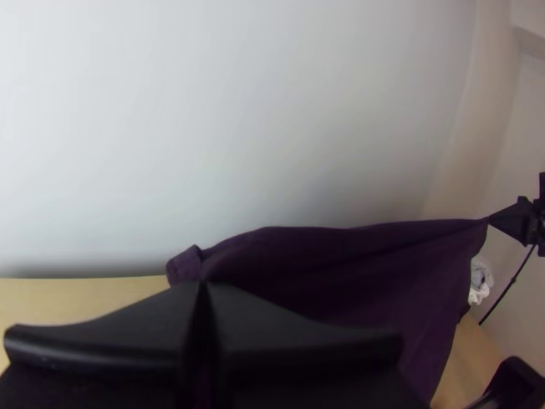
- Pixel [231, 179]: more than 430 mm from the lens or not? Reply YES or NO.
= YES
- What depth does the camera see pixel [362, 7] at? Give it in mm. Just the number.
= 529
- Kindly provide the distance between pixel [322, 76] and pixel [181, 164]. Give it in mm. Just the number.
= 350
- What distance is pixel [114, 192] from the camera at? Give it in mm. Just the number.
= 491
- Estimate the true distance between pixel [110, 103] and pixel [362, 7]. Give it in mm. Just the number.
= 580
- depth of pixel [181, 164]
Give it in mm. Just the number.
= 529
- Compute the depth of pixel [110, 103] in camera coordinates. Give it in mm. Just the number.
= 411
